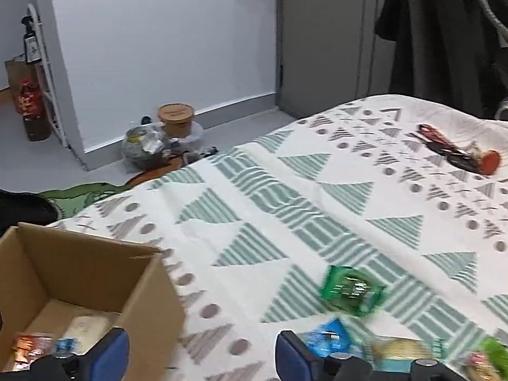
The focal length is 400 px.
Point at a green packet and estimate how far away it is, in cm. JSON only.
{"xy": [350, 290], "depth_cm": 33.5}
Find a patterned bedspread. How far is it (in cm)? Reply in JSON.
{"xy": [350, 220], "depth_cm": 43.7}
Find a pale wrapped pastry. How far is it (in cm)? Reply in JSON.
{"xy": [401, 351], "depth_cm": 28.3}
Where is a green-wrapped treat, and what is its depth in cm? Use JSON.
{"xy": [505, 362], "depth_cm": 24.7}
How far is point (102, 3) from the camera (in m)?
1.14
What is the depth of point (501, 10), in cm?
53.2
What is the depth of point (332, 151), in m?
0.55
